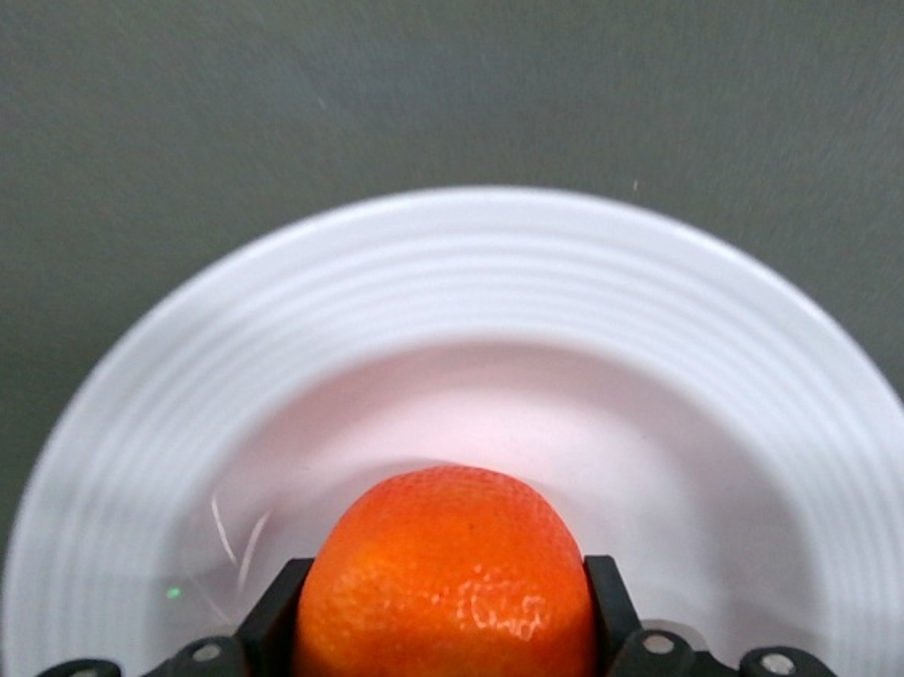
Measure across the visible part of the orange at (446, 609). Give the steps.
Real size ≈ 6.1 cm
Edge pixels: (298, 609), (592, 609)
Size in the image = 592 - 298 = 294 px
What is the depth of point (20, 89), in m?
0.148
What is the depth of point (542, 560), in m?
0.130
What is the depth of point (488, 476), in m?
0.150
